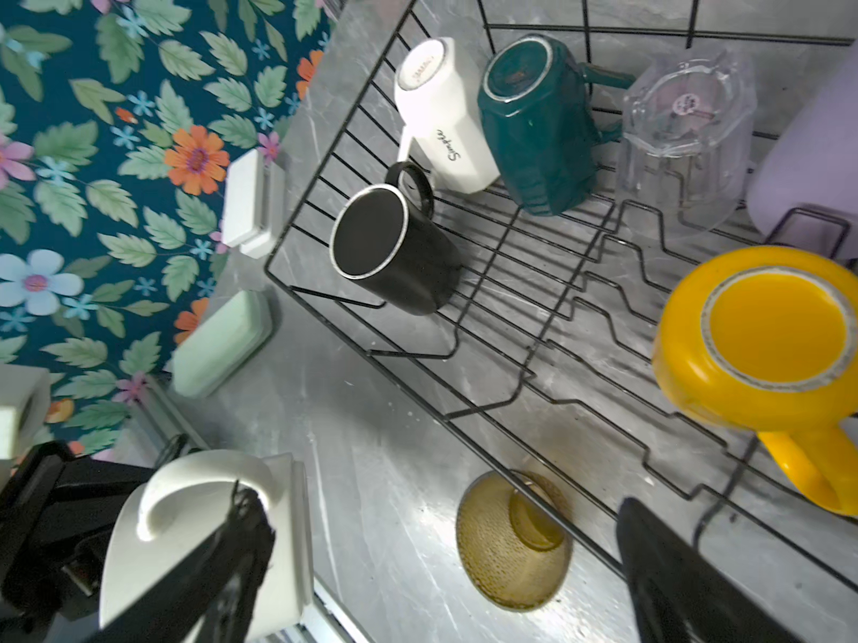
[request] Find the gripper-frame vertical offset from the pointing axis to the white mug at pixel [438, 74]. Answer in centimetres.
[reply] Up: 11.5 cm
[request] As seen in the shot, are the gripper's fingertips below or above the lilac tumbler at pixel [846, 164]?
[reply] Below
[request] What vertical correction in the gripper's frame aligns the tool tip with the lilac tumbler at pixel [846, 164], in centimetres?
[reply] Up: 6.9 cm
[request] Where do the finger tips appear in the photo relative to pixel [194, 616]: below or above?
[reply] Above
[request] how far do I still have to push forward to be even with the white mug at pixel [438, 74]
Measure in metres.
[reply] Approx. 0.261 m
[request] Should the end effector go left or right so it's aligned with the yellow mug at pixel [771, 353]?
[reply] Right
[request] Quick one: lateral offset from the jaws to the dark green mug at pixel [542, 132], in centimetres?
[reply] Right: 7.2 cm
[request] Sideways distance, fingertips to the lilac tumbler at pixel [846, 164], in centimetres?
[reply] Right: 19.9 cm
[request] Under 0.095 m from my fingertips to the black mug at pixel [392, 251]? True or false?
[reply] False
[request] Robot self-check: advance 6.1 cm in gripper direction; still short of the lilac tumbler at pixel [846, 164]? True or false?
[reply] True
